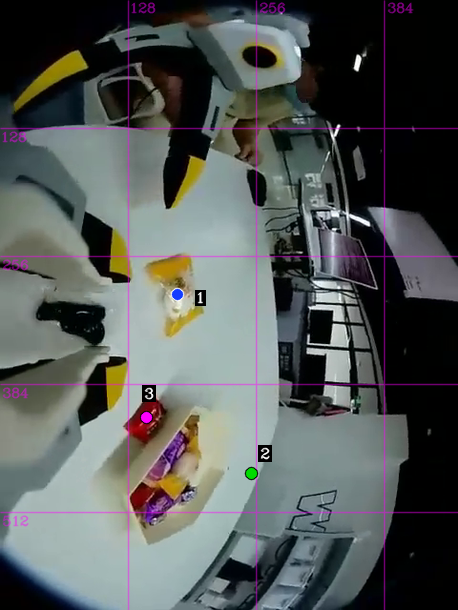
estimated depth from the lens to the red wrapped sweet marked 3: 6.2 inches
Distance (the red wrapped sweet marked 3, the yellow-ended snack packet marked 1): 4.7 inches
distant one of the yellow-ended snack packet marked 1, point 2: point 2
